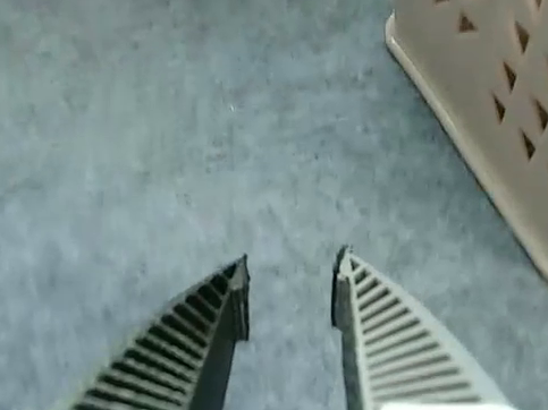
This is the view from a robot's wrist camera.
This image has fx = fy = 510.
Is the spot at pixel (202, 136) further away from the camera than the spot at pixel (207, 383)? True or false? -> True.
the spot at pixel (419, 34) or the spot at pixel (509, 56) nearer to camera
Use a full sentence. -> Measured from the camera, the closer of the spot at pixel (419, 34) and the spot at pixel (509, 56) is the spot at pixel (509, 56).
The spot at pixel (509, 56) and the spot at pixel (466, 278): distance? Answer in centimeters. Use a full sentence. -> The direct distance between the spot at pixel (509, 56) and the spot at pixel (466, 278) works out to 7.1 centimeters.
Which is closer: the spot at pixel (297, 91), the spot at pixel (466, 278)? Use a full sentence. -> Of the two, the spot at pixel (297, 91) and the spot at pixel (466, 278), the one nearest the camera is the spot at pixel (466, 278).
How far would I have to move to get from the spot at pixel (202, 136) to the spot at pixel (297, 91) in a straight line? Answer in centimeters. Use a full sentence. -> The distance separating the spot at pixel (202, 136) and the spot at pixel (297, 91) is roughly 4.5 centimeters.
